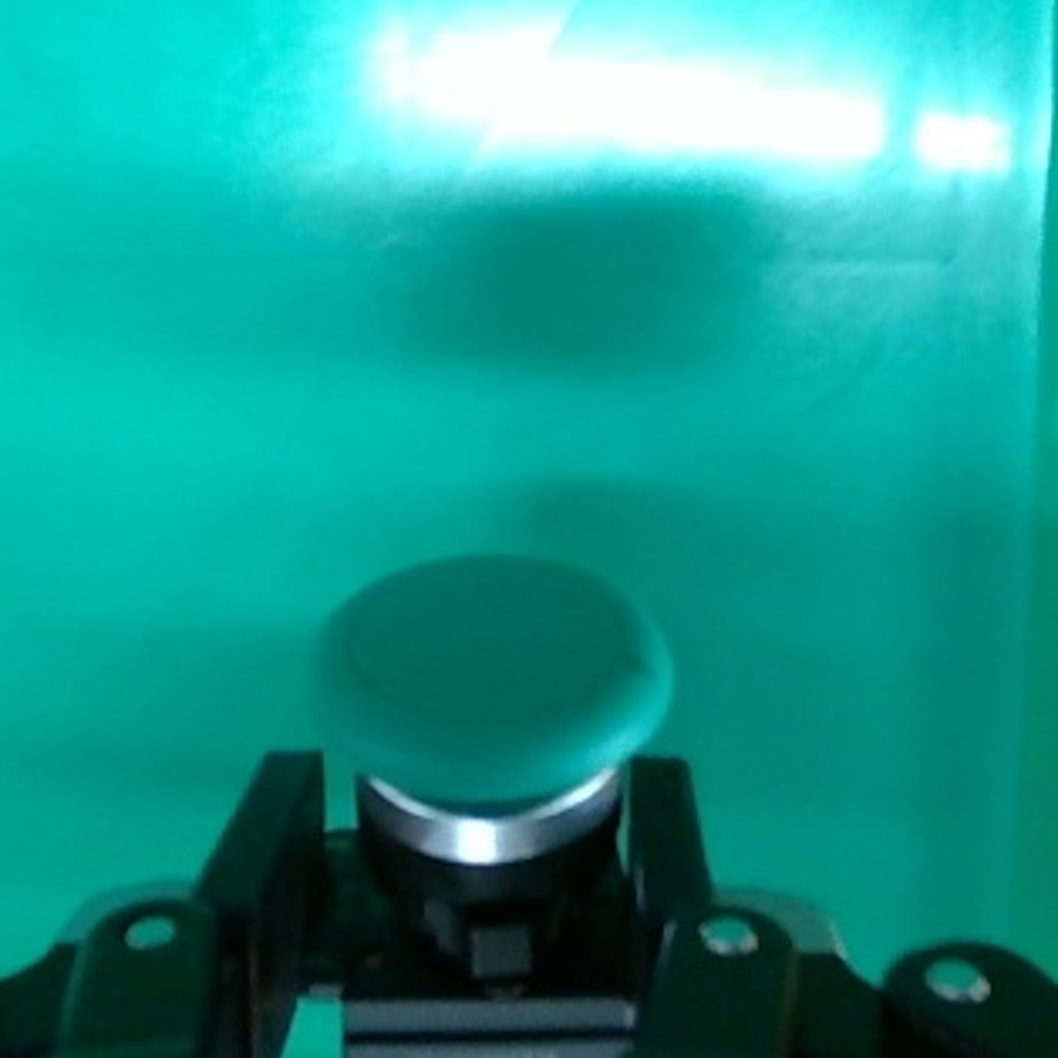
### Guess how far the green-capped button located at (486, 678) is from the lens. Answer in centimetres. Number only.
14.0

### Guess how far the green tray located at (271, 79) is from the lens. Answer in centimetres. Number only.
21.6

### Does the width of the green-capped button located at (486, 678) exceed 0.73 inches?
yes

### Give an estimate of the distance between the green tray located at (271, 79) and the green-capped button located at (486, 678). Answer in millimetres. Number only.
118

